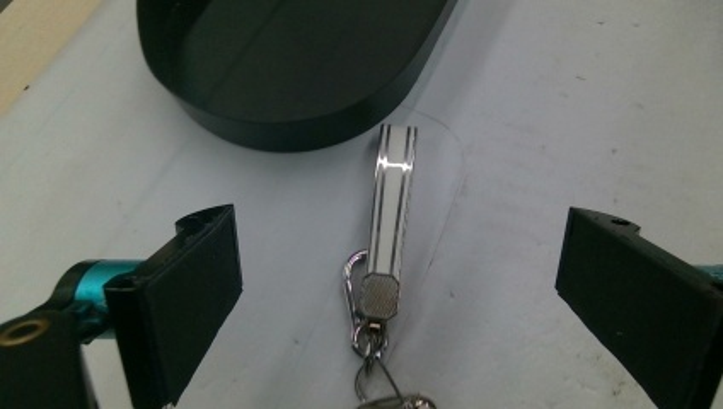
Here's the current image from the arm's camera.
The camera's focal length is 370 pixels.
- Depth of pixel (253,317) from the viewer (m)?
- 0.16 m
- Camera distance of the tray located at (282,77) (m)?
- 0.20 m
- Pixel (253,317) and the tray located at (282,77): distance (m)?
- 0.13 m
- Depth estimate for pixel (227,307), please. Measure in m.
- 0.09 m
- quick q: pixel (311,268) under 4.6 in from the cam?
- no
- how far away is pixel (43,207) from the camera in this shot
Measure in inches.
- 7 in
